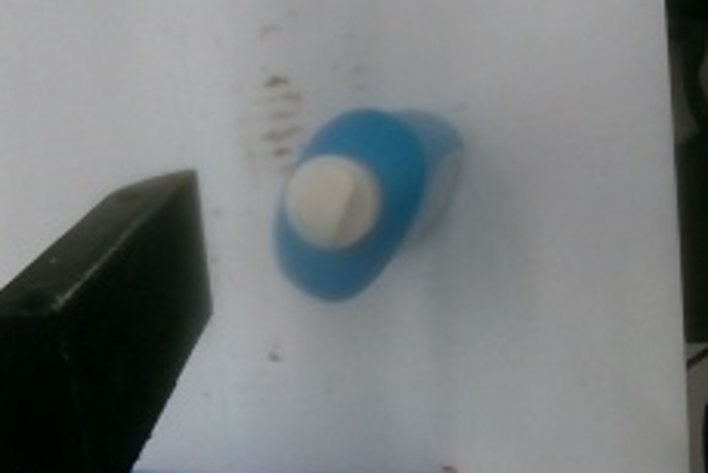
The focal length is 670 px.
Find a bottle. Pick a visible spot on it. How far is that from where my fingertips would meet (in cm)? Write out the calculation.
Where the fingertips would meet: pixel (453, 233), depth ~ 11.4 cm
Bottle: pixel (366, 202), depth ~ 23.3 cm
Ahead = object depth - fingertip depth = 23.3 - 11.4 = 11.9 cm
Right of the fingertips ~ -2.0 cm
Down from the fingertips ~ -0.3 cm
Straight-line distance = sqrt(ahead**2 + right**2 + down**2) = sqrt(11.9**2 + (-2.0)**2 + (-0.3)**2) = 12.1 cm
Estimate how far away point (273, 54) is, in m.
0.432
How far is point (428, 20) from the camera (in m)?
0.413
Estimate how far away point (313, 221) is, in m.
0.233
